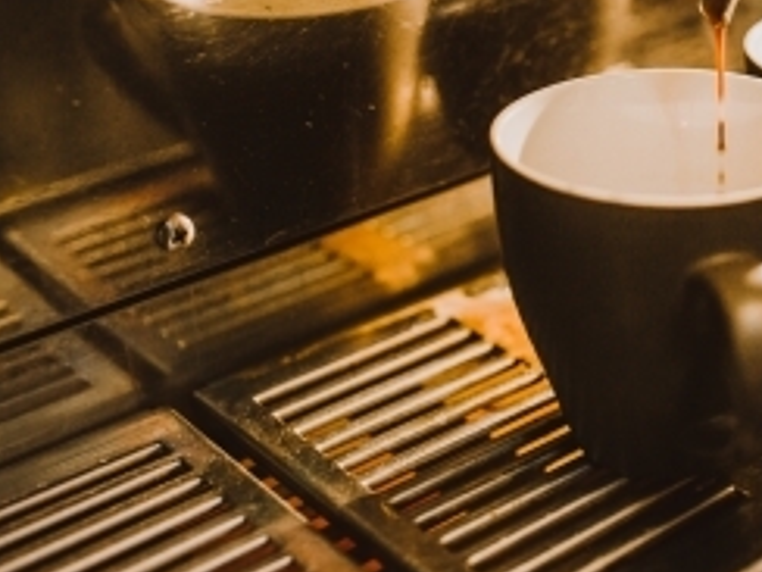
### Which lies at a shorter distance from the camera: the brown cup handle at pixel <741, 357> or the point at <635, 35>?
brown cup handle at pixel <741, 357>

### What's the depth to the point at <92, 120>? (in centimetres) Roughly is fine. Just the number.
59

### How far does the point at <635, 35> sit from the brown cup handle at pixel <741, 357>? (in centimetres) Roughly is fine. Just the number.
22

### The point at <92, 120> and the point at <245, 254>: distance? (in centimetres) Roughly is fine. Just the number.
6

### Say the depth of the point at <245, 254>. (in centimetres) Roughly is fine. Just the number.
63

### Estimate depth: the point at <70, 382>. (in centimetres) Roughly is fine. Just the number.
60

